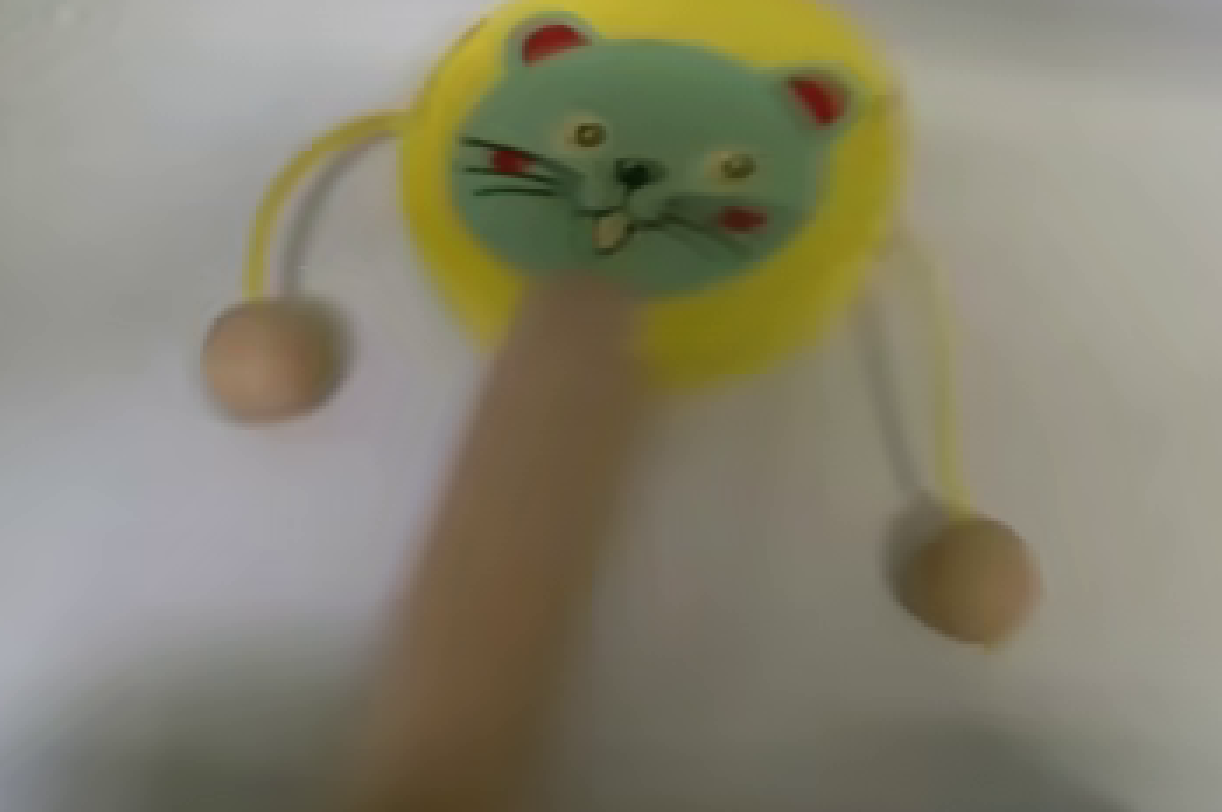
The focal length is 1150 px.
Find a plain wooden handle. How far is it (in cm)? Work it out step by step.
Location: (509, 558)
Edge pixels: (409, 582), (573, 634)
Span in pixels = sqrt((573 - 409)^2 + (634 - 582)^2) = 172 px
Real span: about 1.7 cm
Distance from the camera = focal length * real span / span in pixels = 1150 * 1.7 / 172 = 11.4 cm
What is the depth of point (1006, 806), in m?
0.112
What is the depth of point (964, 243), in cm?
12.8
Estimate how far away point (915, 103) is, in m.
0.133
